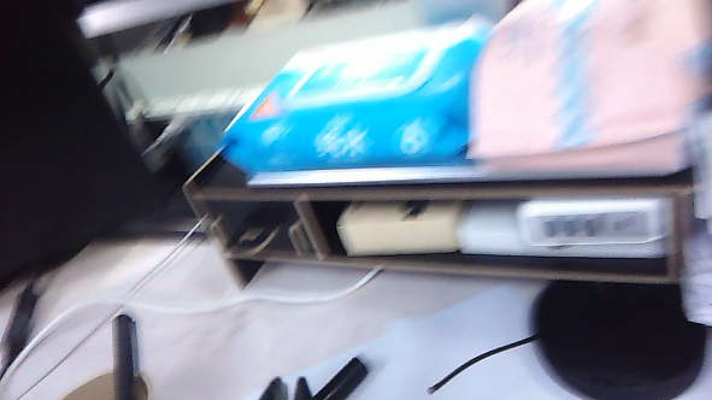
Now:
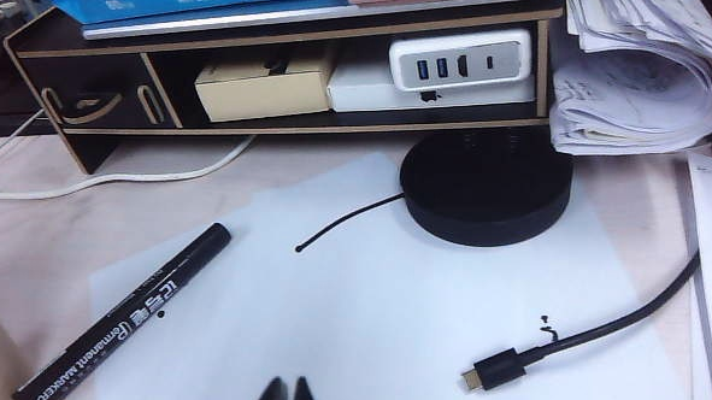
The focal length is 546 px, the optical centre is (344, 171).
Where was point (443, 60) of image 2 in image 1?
[571, 223]
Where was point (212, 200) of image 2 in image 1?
[349, 326]
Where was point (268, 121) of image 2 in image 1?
[401, 257]
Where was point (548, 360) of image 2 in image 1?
out of view
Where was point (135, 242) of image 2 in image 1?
[284, 365]
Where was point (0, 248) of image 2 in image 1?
[171, 359]
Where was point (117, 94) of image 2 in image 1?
[272, 231]
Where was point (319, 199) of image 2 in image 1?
[450, 335]
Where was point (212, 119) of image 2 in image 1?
[350, 254]
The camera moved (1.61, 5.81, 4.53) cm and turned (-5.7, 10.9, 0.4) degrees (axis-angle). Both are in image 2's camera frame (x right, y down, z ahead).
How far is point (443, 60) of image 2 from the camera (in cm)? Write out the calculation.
Same point in image 1: (571, 223)
Lens distortion: small
With the camera's turn undone = (571, 223) rotated by (5.7, -10.9, -0.4) degrees = (456, 166)
Shift in y = 166 - 60 = 106 px
Pixels from centre = 166 - 171 = -5 px
Depth = (focal length * move down - pixels from centre * move ahead) / shift = (546 * 5.81 - (-5) * 4.53) / 106 = (3172.26 - (-22.65)) / 106 = 3194.91 / 106 = 30.1 cm
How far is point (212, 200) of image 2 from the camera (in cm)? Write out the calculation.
Same point in image 1: (349, 326)
Lens distortion: small
With the camera's turn undone = (349, 326) rotated by (5.7, -10.9, -0.4) degrees = (246, 271)
Shift in y = 271 - 200 = 71 px
Pixels from centre = 271 - 171 = 100 px
Depth = (focal length * move down - pixels from centre * move ahead) / shift = (546 * 5.81 - 100 * 4.53) / 71 = (3172.26 - 453) / 71 = 2719.26 / 71 = 38.3 cm
